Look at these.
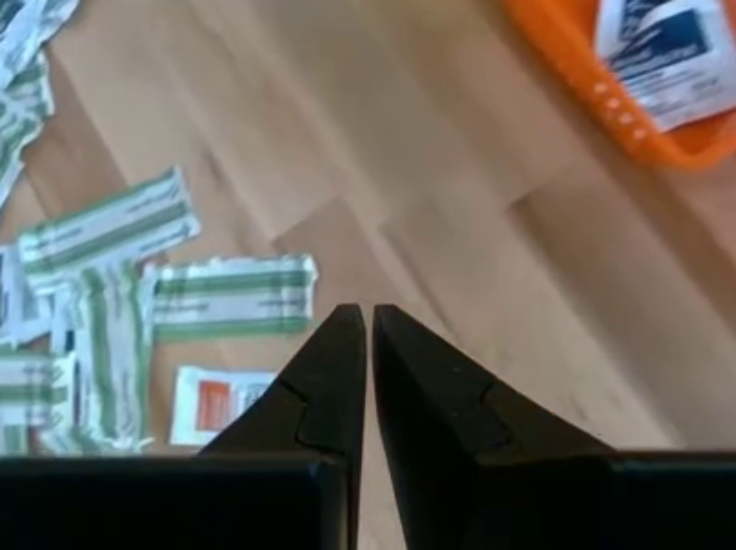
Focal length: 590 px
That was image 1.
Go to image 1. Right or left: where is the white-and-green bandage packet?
Left
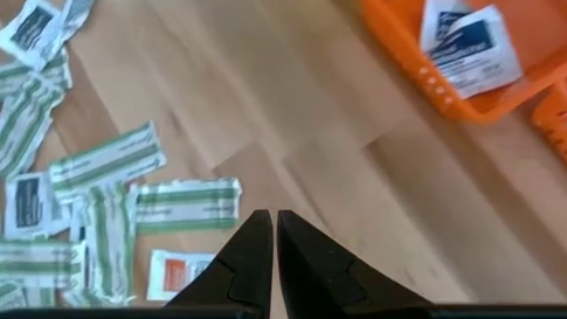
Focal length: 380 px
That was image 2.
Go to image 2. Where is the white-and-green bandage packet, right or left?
Left
